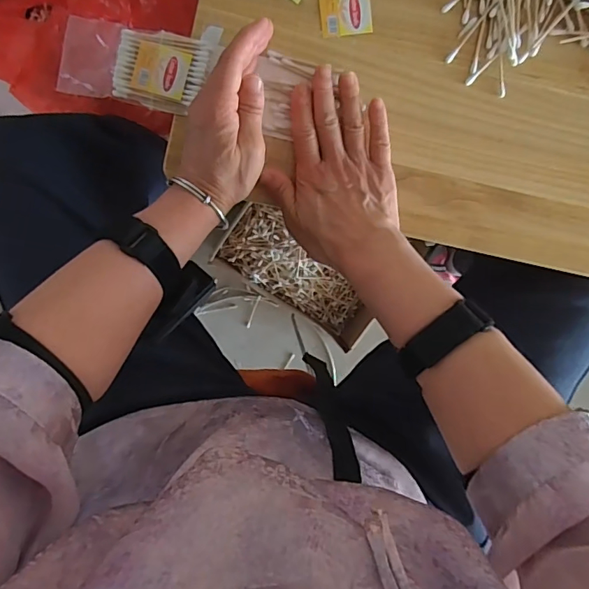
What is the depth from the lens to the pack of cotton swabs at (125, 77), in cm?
40.1
